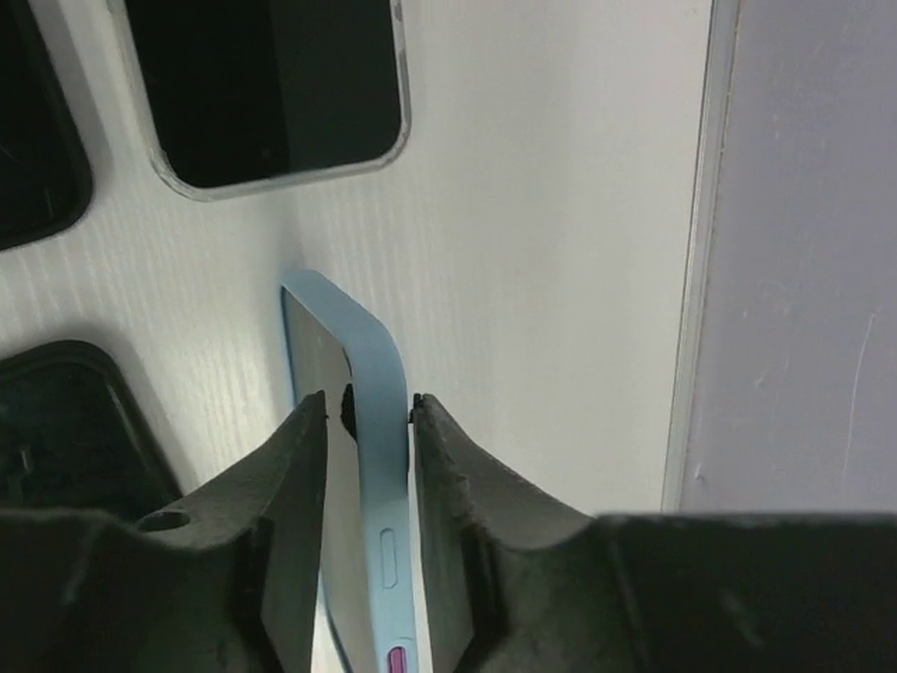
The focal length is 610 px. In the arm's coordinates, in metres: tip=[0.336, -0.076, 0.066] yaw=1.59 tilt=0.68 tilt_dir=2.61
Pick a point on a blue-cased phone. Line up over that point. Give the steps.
Blue-cased phone: at (367, 344)
Where the gripper would land: (370, 406)
Error right in the picture ≈ -0.005 m
Error up in the picture ≈ 0.020 m
Picture right, in the arm's axes = (cos(yaw), sin(yaw)) = (cos(1.59), sin(1.59)) = (-0.019, 1.000)
Picture up, in the arm's axes = (-sin(yaw), cos(yaw)) = (-1.000, -0.019)
Move = error right × picture right + error up × picture up = -0.005 × (-0.019, 1.000) + 0.020 × (-1.000, -0.019) = (-0.020, -0.005) m
Target = tip + move = (0.336, -0.076) + (-0.020, -0.005) = (0.316, -0.081) m
Length of the move = √((-0.020)² + (-0.005)²) = 0.021 m
Lined up before the move (within 0.02 m)? 0.021 ≥ 0.02, so no
